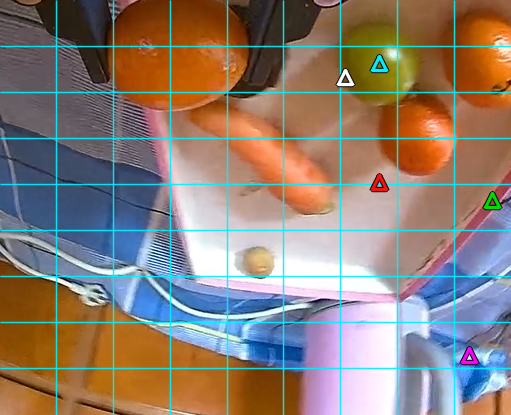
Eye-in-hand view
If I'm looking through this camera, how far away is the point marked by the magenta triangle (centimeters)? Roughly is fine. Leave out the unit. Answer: 61
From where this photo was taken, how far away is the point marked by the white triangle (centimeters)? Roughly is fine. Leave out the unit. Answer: 16
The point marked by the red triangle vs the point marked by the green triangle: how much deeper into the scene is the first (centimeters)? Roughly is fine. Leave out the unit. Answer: 4
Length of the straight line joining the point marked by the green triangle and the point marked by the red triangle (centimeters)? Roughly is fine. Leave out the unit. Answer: 7
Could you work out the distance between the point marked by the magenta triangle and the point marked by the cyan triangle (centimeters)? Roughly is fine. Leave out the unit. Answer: 66
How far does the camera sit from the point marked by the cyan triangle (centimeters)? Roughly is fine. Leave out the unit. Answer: 14
